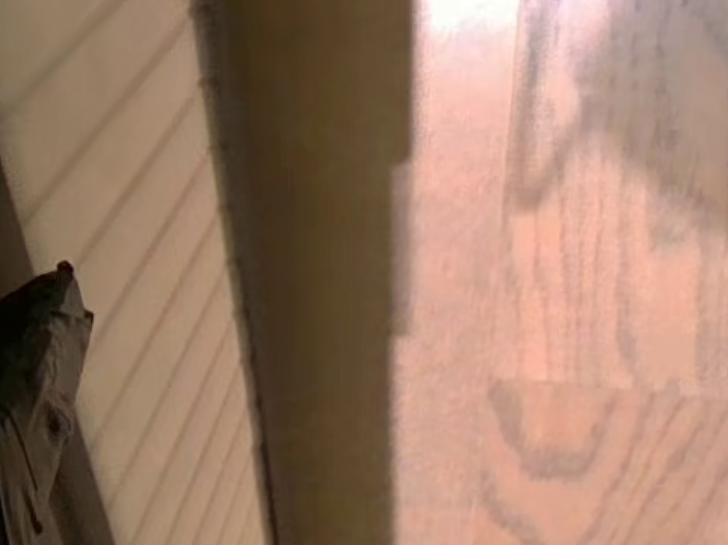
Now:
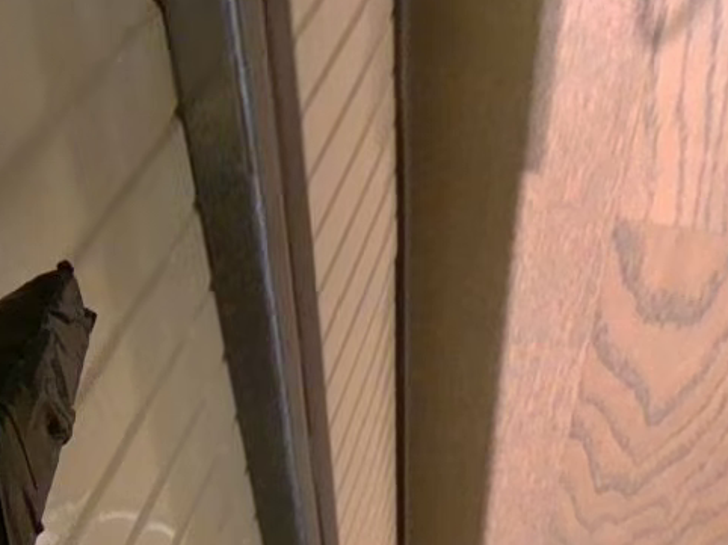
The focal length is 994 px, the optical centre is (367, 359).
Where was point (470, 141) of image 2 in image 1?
[336, 310]
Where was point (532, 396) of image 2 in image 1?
out of view
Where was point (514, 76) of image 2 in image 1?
[372, 246]
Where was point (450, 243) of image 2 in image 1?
[328, 412]
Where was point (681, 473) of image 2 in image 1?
out of view
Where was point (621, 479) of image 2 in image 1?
out of view
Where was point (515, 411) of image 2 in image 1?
out of view
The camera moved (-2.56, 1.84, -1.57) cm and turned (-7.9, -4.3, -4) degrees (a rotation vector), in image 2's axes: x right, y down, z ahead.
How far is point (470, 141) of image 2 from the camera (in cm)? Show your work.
In image 1: (336, 310)
Lens distortion: small
With the camera's turn undone = (336, 310) rotated by (7.9, 4.3, 4) degrees = (419, 171)
Parallax in x = 419 - 470 = -51 px
Pixels from centre = 419 - 367 = 52 px
Depth = (focal length * move right - pixels from centre * move ahead) / parallax = (994 * (-2.56) - 52 * (-1.57)) / (-51) = (-2544.64 - (-81.64)) / (-51) = -2463 / (-51) = 48.3 cm
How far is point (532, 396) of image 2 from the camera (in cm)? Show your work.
In image 1: out of view, so can't triangulate
Depth by eye ~ 61.8 cm
